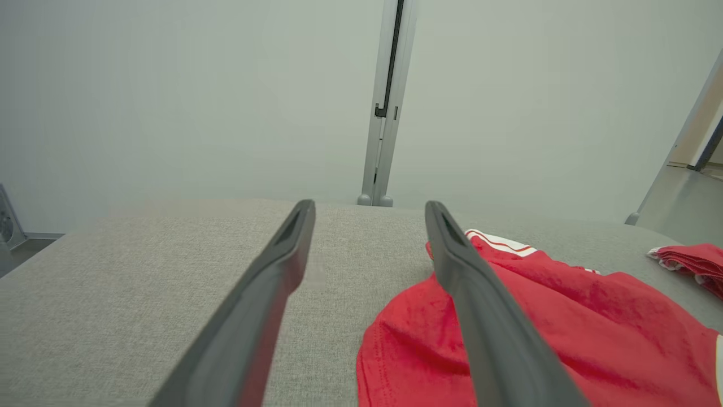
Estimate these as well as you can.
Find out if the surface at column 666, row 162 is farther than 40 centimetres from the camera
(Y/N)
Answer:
Y
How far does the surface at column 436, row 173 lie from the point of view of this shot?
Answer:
81.2 centimetres
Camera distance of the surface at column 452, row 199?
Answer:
85.6 centimetres
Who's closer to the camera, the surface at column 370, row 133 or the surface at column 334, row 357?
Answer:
the surface at column 334, row 357
